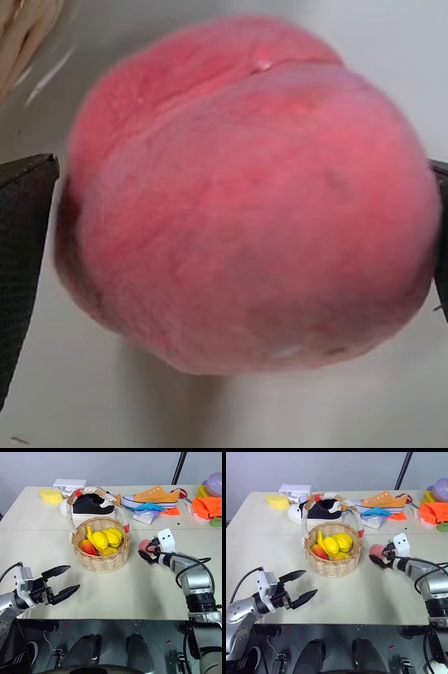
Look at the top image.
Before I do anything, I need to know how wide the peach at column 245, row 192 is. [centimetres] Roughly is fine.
6 cm
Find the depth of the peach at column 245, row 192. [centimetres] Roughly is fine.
7 cm
